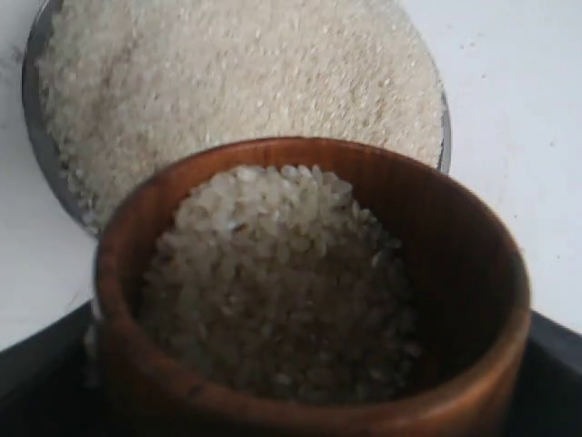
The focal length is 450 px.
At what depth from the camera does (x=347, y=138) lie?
0.24m

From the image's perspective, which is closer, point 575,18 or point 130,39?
point 130,39

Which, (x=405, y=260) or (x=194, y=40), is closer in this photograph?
(x=405, y=260)

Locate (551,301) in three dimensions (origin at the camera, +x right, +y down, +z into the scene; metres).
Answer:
(0.183, 0.072, 0.318)

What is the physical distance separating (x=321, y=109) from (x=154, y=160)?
90mm

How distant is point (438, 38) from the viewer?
1.120 feet

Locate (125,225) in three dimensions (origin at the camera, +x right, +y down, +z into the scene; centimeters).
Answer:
(-3.1, 0.5, 8.5)

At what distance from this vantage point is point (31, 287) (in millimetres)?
214

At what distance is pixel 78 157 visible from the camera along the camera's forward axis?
0.660ft

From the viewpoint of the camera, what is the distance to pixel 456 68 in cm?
34.0

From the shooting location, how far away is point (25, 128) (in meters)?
0.23

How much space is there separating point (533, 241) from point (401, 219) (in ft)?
0.85

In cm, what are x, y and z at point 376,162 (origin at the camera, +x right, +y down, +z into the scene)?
(2.2, -0.9, 11.3)

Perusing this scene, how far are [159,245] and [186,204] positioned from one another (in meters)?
0.01

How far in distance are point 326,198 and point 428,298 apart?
35mm

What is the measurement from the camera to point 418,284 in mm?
112

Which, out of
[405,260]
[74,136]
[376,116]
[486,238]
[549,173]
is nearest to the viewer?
[486,238]

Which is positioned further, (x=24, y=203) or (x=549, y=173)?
(x=549, y=173)

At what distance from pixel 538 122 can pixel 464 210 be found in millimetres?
306

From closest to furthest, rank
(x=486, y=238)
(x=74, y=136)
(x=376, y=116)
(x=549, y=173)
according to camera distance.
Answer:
1. (x=486, y=238)
2. (x=74, y=136)
3. (x=376, y=116)
4. (x=549, y=173)

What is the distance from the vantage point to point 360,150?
0.371ft

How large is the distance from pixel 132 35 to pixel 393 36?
14.7 cm

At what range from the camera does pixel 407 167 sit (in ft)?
0.36
